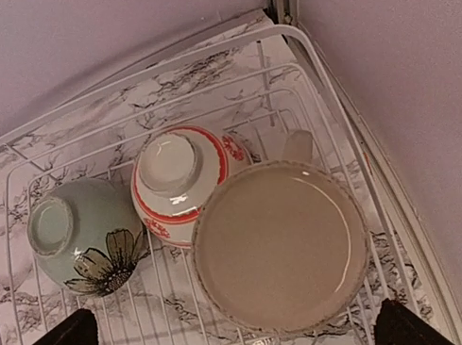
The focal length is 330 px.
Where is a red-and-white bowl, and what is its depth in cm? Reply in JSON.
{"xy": [175, 182], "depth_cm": 23.2}
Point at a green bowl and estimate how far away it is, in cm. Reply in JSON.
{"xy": [78, 242], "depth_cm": 23.7}
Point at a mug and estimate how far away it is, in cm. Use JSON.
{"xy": [279, 244], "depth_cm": 12.6}
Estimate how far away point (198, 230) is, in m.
0.14
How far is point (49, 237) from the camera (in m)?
0.24
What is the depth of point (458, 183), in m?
0.21
